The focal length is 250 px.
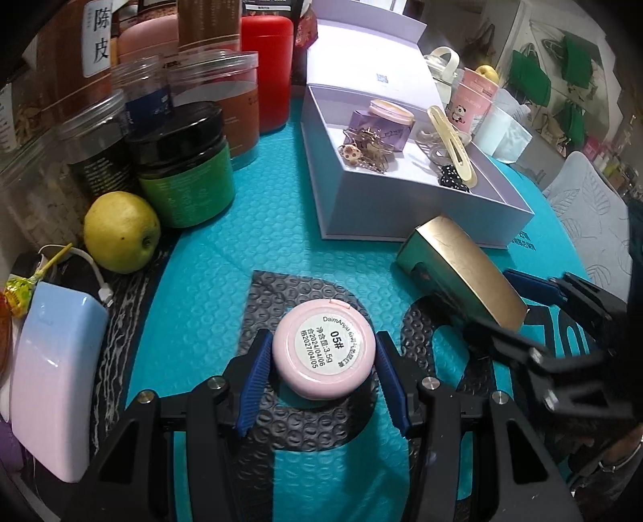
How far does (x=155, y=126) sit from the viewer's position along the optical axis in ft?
0.375

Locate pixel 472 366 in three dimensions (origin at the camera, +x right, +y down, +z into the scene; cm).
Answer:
(10.7, 6.6, 14.0)

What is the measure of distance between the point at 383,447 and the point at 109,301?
188mm

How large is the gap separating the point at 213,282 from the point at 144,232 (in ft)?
0.184

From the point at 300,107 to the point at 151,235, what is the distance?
0.321m

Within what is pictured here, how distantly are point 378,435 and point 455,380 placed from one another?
0.065 m

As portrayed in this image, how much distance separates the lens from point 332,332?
0.350ft

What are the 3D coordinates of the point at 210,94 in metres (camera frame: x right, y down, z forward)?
(-0.087, -0.141, 0.144)

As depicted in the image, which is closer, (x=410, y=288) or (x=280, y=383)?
(x=280, y=383)

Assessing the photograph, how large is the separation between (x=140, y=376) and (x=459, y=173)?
34.1 centimetres

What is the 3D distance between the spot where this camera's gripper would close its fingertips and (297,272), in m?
0.047

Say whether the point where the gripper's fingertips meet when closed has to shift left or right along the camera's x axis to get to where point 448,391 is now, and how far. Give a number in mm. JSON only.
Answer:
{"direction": "right", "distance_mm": 43}

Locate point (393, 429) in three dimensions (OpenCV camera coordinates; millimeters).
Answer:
(40, 85, 110)

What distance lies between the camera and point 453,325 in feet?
0.509

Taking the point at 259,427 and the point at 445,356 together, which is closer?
the point at 259,427

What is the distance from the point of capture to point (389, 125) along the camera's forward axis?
0.772 feet

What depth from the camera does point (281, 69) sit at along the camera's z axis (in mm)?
206

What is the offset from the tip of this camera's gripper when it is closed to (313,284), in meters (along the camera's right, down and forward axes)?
(-0.004, -0.027, 0.025)

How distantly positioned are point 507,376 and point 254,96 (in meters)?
0.315

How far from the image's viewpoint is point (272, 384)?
0.377 ft

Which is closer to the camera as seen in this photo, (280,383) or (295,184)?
(280,383)

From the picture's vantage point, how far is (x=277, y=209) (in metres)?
0.188

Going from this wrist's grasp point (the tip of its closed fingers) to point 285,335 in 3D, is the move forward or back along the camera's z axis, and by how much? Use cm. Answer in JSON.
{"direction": "back", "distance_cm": 2.4}

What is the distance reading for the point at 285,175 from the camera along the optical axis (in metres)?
0.216

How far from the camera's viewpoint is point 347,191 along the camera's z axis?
0.147 m
